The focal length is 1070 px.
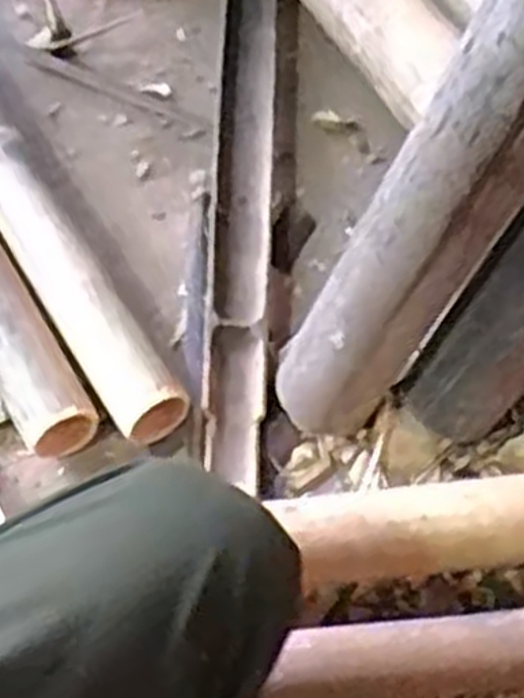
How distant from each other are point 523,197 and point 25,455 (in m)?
0.375

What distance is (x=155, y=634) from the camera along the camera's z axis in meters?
0.429

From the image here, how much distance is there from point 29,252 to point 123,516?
0.363 m

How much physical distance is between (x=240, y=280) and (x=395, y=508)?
22.0 centimetres

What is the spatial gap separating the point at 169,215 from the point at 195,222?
28mm

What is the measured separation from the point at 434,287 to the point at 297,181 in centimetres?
25.9

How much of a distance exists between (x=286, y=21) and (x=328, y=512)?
1.590 ft

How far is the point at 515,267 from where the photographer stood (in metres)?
0.629

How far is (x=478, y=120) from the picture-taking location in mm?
549

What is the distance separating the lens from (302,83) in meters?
0.922

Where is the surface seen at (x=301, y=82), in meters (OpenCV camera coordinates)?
(0.034, -0.226, 0.924)

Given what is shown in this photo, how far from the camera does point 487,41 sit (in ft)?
1.750

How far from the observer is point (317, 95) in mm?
911

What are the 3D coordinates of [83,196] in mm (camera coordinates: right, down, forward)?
(-142, -121, 873)

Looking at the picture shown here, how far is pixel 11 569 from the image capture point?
44.3cm

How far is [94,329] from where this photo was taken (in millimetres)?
725

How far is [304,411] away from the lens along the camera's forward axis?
70.3 centimetres

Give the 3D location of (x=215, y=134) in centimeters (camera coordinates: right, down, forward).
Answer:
(-3.6, -16.8, 85.5)
